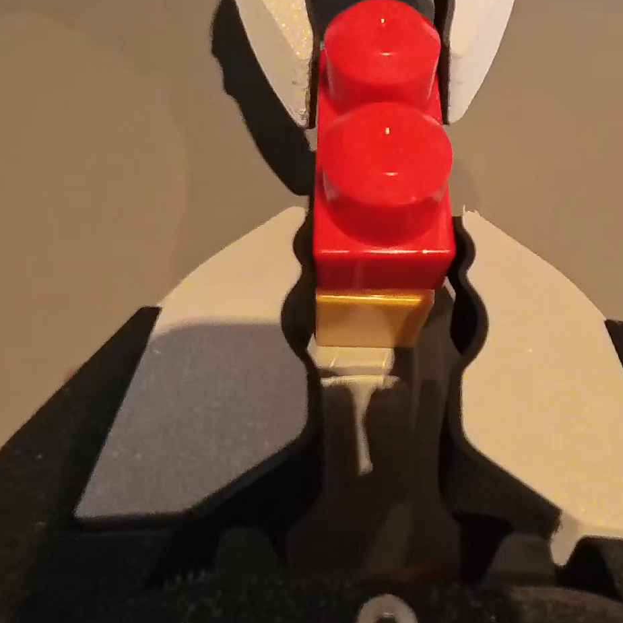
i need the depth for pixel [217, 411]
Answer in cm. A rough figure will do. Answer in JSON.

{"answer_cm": 8}

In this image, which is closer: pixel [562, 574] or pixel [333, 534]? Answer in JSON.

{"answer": "pixel [562, 574]"}

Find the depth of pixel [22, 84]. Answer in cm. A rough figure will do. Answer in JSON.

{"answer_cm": 22}

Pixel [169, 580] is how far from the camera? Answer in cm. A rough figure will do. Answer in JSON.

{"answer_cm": 7}

